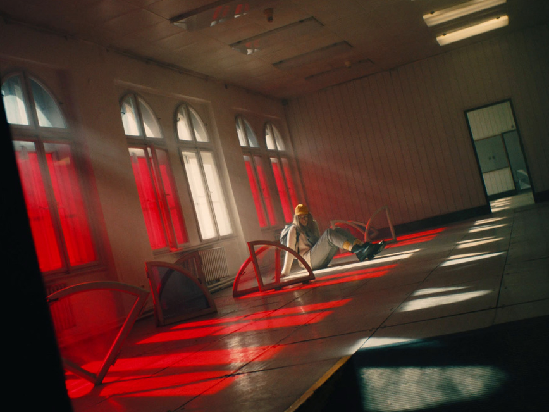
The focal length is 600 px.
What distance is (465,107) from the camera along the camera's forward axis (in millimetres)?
14255

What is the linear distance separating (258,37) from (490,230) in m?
4.65

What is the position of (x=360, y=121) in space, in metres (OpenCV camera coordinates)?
(2.07, -2.04, 14.77)

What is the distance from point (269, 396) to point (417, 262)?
4.79 metres

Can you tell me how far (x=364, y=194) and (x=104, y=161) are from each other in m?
8.59

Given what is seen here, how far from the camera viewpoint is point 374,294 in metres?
5.29

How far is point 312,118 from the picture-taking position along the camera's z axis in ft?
49.7

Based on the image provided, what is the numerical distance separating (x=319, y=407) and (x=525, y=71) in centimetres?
1314

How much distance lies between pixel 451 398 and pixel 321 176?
1294 cm

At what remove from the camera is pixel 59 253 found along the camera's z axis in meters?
6.61

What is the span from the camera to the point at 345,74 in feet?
45.4

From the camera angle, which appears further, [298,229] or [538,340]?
[298,229]

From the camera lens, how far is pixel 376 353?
2.79 metres

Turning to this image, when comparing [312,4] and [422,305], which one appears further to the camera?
[312,4]

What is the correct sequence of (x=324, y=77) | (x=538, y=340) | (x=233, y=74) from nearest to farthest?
(x=538, y=340)
(x=233, y=74)
(x=324, y=77)

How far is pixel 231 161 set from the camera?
37.1 feet

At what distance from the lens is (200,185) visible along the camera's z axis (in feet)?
33.9

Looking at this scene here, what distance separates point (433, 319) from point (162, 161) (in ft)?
20.8

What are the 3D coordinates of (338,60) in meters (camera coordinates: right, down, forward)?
(1.29, -2.96, 12.35)

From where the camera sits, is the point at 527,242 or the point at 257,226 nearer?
the point at 527,242

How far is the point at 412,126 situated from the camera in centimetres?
1452

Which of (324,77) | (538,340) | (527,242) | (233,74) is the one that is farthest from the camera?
(324,77)

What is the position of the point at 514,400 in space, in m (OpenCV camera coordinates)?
(0.93, 0.75, 2.40)
